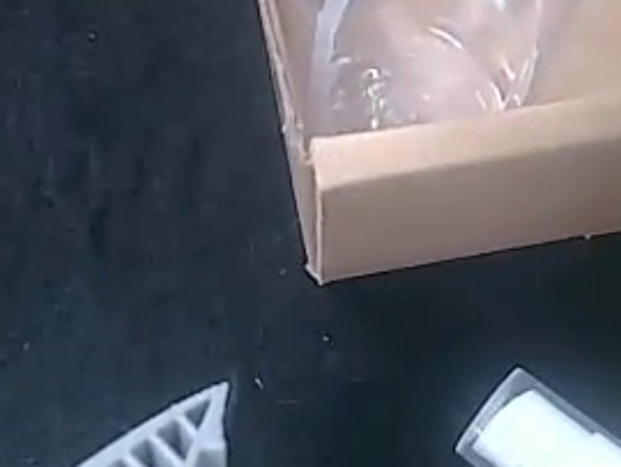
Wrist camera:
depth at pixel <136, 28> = 20.8 cm
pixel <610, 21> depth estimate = 21.0 cm
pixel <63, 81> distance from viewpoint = 20.4 cm
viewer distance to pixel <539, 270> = 19.3 cm
